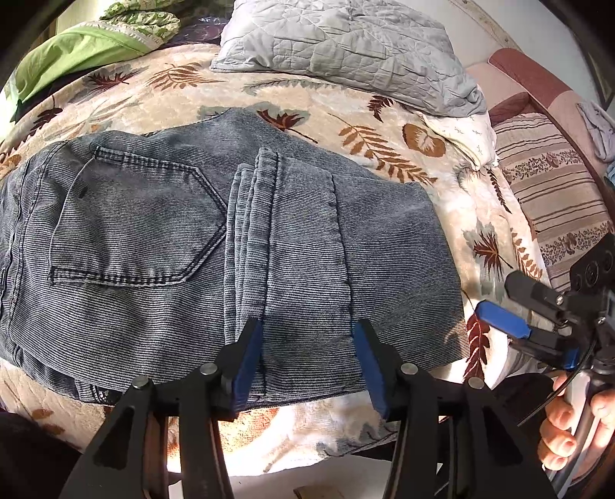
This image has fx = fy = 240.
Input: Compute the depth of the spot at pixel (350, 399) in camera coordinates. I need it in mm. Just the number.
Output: 141
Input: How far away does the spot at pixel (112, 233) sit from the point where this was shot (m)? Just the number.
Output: 0.109
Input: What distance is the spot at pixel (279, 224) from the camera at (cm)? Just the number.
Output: 15.6
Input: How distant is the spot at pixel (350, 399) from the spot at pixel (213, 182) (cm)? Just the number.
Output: 19.0
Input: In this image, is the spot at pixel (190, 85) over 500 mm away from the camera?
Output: no
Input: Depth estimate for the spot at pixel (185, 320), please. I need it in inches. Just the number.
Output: 4.6
